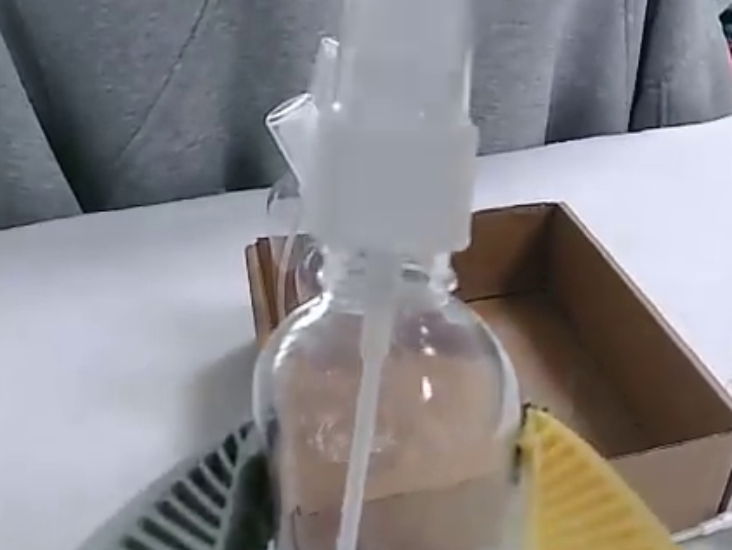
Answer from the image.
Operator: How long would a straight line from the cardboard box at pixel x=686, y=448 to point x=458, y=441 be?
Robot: Around 0.174 meters
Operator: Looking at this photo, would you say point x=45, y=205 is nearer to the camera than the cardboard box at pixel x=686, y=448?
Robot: No
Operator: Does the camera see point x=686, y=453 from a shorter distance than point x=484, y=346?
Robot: No
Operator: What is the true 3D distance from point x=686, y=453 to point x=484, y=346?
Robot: Around 0.175 meters
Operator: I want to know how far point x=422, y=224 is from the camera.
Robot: Around 0.094 meters
